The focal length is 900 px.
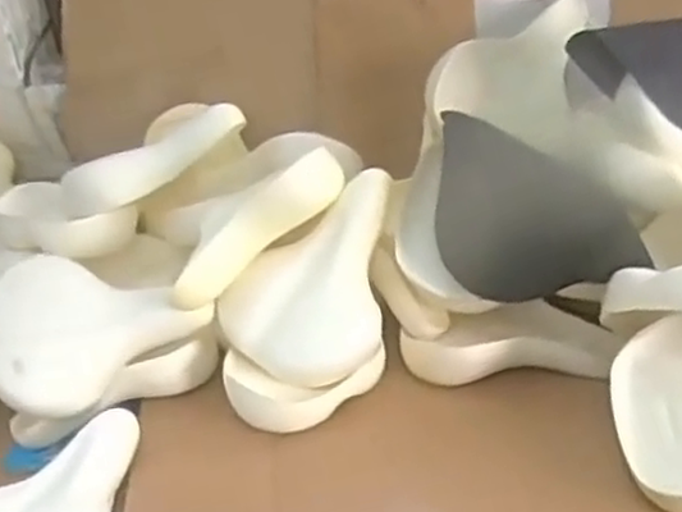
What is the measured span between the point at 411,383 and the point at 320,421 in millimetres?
116

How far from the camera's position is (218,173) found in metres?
1.239

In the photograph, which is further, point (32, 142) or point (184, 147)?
point (32, 142)

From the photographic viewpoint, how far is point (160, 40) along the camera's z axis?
1360 millimetres

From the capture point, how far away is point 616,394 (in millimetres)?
891

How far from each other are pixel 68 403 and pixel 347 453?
31.3cm

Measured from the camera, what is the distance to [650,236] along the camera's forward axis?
1060mm

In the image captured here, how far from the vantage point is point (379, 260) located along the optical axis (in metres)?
1.049

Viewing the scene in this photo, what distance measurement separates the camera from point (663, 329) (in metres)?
0.915

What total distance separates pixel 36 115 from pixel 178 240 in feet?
1.332

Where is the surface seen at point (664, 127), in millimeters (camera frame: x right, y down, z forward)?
(342, -135, 967)

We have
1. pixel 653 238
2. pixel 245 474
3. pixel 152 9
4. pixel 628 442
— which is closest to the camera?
pixel 628 442

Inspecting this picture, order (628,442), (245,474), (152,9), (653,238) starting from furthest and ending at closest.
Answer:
(152,9), (653,238), (245,474), (628,442)

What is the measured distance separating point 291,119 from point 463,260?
49.4cm

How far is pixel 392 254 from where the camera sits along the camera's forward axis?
41.21 inches

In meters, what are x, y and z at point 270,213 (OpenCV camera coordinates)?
(-0.078, -0.047, 0.996)

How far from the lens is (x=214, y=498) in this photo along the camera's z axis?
36.18 inches

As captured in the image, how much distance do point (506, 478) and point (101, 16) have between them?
0.899m

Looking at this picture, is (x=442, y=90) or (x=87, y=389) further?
(x=442, y=90)

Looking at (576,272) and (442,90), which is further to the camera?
(442,90)

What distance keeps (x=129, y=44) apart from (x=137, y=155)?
306 millimetres

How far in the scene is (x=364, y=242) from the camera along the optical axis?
101.4cm

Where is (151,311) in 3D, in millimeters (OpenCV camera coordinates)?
(-216, 64, 1025)
